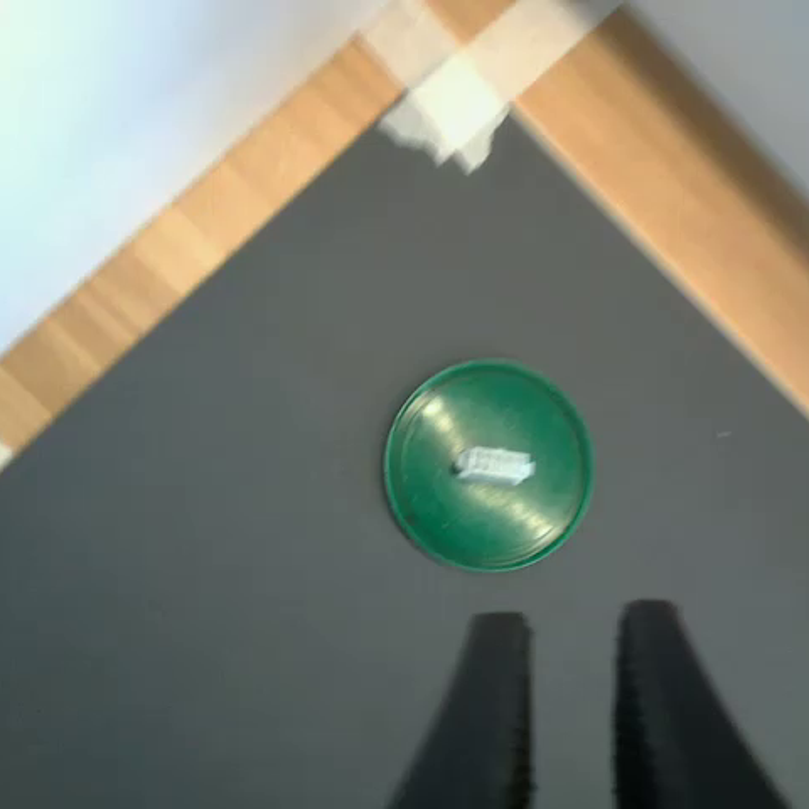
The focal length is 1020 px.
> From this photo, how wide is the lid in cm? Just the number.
8.5
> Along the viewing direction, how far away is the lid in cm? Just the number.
40.4
